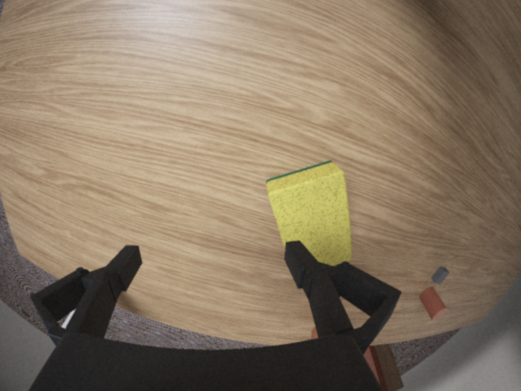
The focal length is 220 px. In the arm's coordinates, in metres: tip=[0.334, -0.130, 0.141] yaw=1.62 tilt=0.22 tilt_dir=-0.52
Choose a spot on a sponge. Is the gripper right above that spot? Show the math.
Sponge: at (313, 210)
Where the gripper would land: (227, 185)
Error right in the picture: about 0.085 m
Error up in the picture: about -0.010 m
Picture right, in the arm's axes = (cos(yaw), sin(yaw)) = (cos(1.62), sin(1.62)) = (-0.049, 0.999)
Picture up, in the arm's axes = (-sin(yaw), cos(yaw)) = (-0.999, -0.049)
Move = error right * picture right + error up * picture up = 0.085 * (-0.049, 0.999) + (-0.010) * (-0.999, -0.049) = (0.006, 0.085) m
New position = tip + move = (0.334, -0.130) + (0.006, 0.085) = (0.340, -0.045) m
Distance to move = sqrt(0.006^2 + 0.085^2) = 0.085 m
Lined up (within 0.02 m)? 0.085 >= 0.02, so no
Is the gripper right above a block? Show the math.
Block: at (440, 275)
Where the gripper would land: (227, 185)
Error right in the picture: about 0.384 m
Error up in the picture: about -0.165 m
Picture right, in the arm's axes = (cos(yaw), sin(yaw)) = (cos(1.62), sin(1.62)) = (-0.049, 0.999)
Picture up, in the arm's axes = (-sin(yaw), cos(yaw)) = (-0.999, -0.049)
Move = error right * picture right + error up * picture up = 0.384 * (-0.049, 0.999) + (-0.165) * (-0.999, -0.049) = (0.146, 0.392) m
New position = tip + move = (0.334, -0.130) + (0.146, 0.392) = (0.480, 0.262) m
Distance to move = sqrt(0.146^2 + 0.392^2) = 0.418 m
Lined up (within 0.02 m)? 0.418 >= 0.02, so no
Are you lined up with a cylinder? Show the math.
Cylinder: at (432, 303)
Where the gripper would land: (227, 185)
Error right in the picture: about 0.384 m
Error up in the picture: about -0.217 m
Picture right, in the arm's axes = (cos(yaw), sin(yaw)) = (cos(1.62), sin(1.62)) = (-0.049, 0.999)
Picture up, in the arm's axes = (-sin(yaw), cos(yaw)) = (-0.999, -0.049)
Move = error right * picture right + error up * picture up = 0.384 * (-0.049, 0.999) + (-0.217) * (-0.999, -0.049) = (0.198, 0.394) m
New position = tip + move = (0.334, -0.130) + (0.198, 0.394) = (0.532, 0.264) m
Distance to move = sqrt(0.198^2 + 0.394^2) = 0.441 m
Lined up (within 0.02 m)? 0.441 >= 0.02, so no
